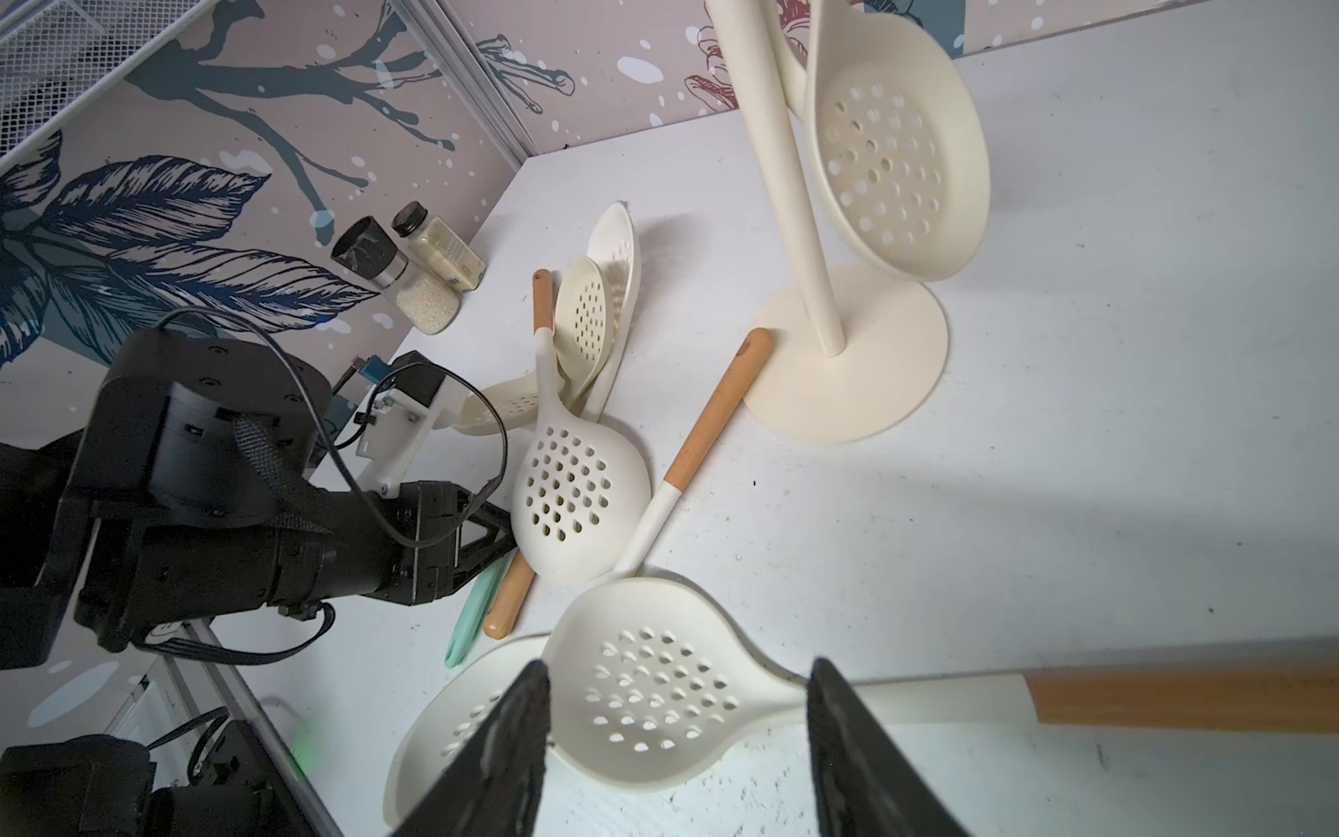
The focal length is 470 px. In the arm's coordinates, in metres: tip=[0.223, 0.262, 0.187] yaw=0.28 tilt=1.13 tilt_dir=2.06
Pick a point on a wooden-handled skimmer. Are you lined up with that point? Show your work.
Wooden-handled skimmer: pixel (653, 697)
Spot straight below the gripper: (826, 735)
Offset right in the picture ≈ -0.085 m
Offset up in the picture ≈ 0.017 m
Picture right, in the arm's axes = (cos(yaw), sin(yaw)) = (cos(0.28), sin(0.28)) = (0.961, 0.276)
Picture up, in the arm's axes = (-sin(yaw), cos(yaw)) = (-0.276, 0.961)
Move = offset right · picture right + offset up · picture up = -0.085 · (0.961, 0.276) + 0.017 · (-0.276, 0.961) = (-0.086, -0.007) m
Target = tip + move = (0.223, 0.262) + (-0.086, -0.007) = (0.137, 0.255) m
Length of the move = √((-0.086)² + (-0.007)²) = 0.086 m
Lined up (within 0.02 m)? 0.086 ≥ 0.02, so no
